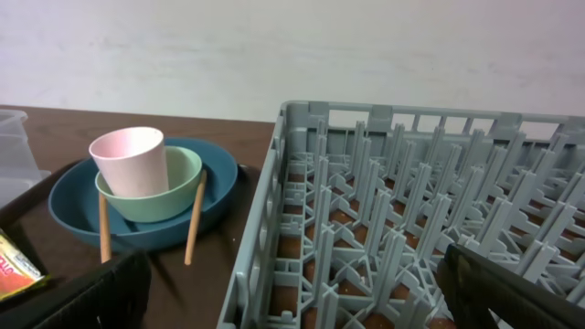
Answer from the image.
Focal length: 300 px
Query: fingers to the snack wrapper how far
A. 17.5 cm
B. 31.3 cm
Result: B
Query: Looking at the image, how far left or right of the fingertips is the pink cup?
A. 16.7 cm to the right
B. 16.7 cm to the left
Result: B
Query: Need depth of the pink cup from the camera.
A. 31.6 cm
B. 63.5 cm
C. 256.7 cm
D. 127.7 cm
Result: A
